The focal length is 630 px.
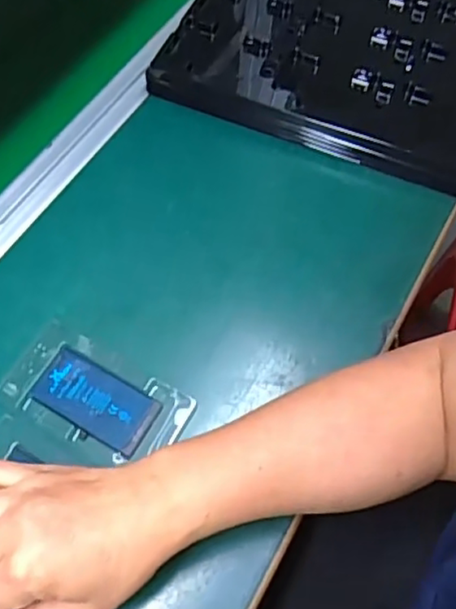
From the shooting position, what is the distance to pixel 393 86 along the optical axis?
1.825ft

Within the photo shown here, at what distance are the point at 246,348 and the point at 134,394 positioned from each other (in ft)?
0.293

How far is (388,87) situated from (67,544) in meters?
0.447

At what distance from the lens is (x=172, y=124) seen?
22.39 inches

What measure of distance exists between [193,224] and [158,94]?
0.469ft

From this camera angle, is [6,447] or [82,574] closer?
[82,574]

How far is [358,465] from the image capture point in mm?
383

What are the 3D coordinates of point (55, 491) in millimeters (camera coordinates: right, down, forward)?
(-94, 102, 348)

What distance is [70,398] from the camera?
44.7cm

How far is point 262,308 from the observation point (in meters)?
0.495

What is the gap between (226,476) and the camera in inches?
14.34

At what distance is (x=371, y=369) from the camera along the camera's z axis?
425mm

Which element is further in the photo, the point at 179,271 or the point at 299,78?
the point at 299,78

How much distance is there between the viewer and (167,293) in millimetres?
492

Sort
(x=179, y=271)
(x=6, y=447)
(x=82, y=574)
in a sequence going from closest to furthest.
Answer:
(x=82, y=574) < (x=6, y=447) < (x=179, y=271)

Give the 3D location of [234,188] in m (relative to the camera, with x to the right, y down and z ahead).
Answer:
(0.006, -0.103, 0.554)

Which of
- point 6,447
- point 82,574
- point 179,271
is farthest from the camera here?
point 179,271

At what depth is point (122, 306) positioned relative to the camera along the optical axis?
479mm

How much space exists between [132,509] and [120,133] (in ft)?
1.145

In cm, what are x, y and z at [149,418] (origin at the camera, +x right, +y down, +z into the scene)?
(-5.6, 7.9, 44.6)

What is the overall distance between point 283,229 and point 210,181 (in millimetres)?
79

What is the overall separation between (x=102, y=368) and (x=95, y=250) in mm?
103

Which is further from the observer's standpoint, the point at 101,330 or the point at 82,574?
the point at 101,330
